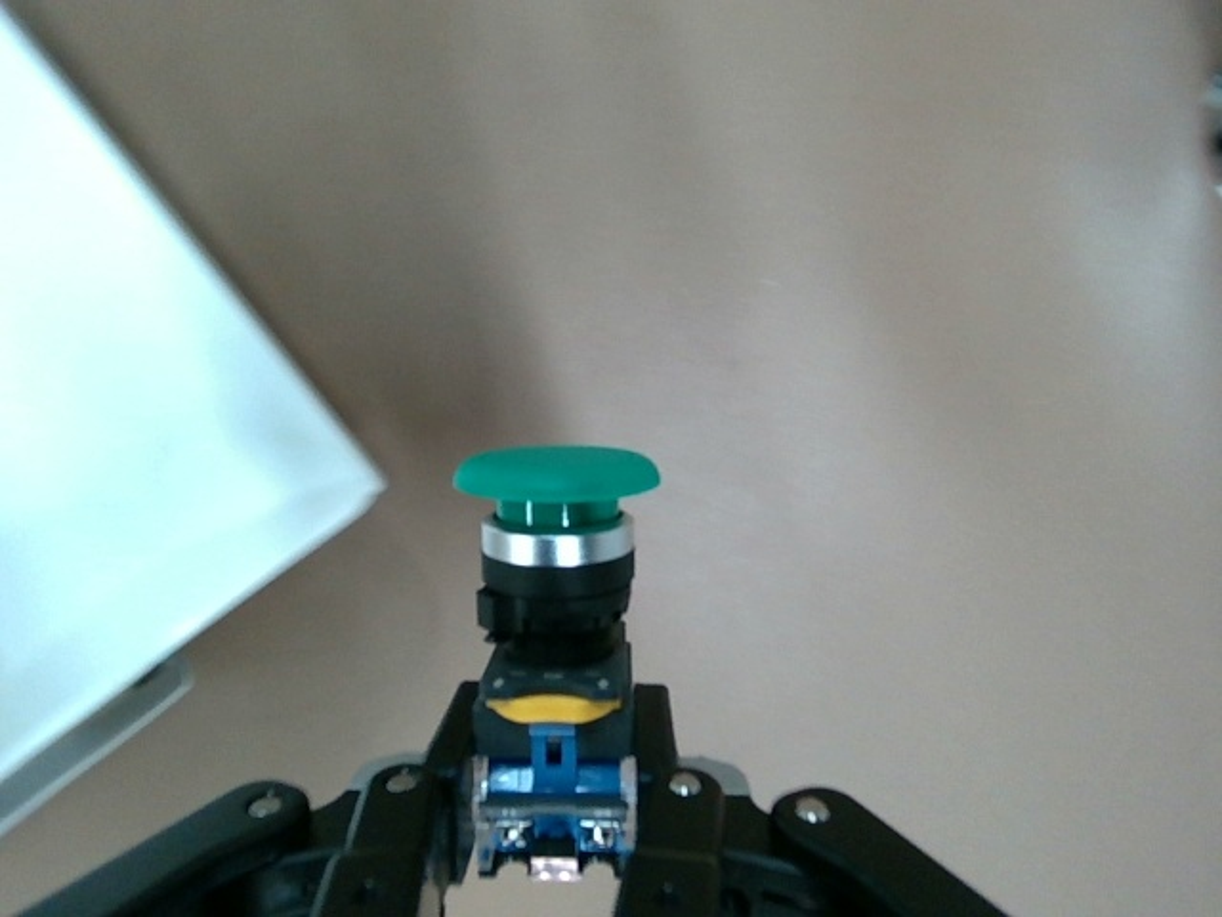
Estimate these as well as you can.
> From the camera, how far is the green-capped button in mm?
134 mm.
> Please tell me how long the green-capped button is. I need it in mm.
36 mm.
